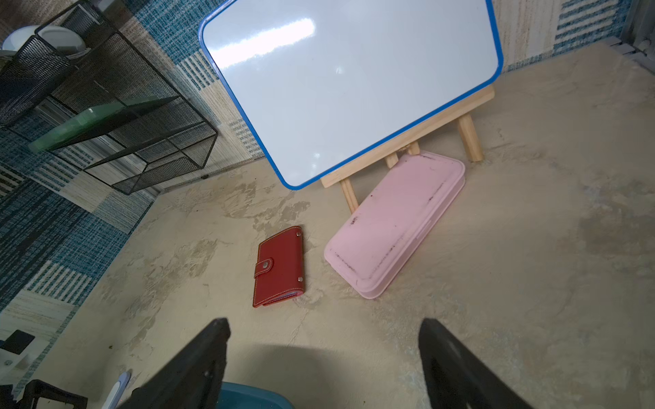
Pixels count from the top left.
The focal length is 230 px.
Centering the claw on the whiteboard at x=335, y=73 means moving it 0 in to the right and 4 in up.
To bring the tool in line with the red wallet, nudge it left.
For the TCP to aim directly at the wooden easel, the required in-plane correction is 6 in to the right and 2 in up.
To reach the pink case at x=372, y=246, the hand has to go right.
Ignoring sideways offset, the whiteboard is ahead of the fingertips along the gripper's axis by 10 in.
The approach-axis offset between the TCP and the wooden easel is 9 in.
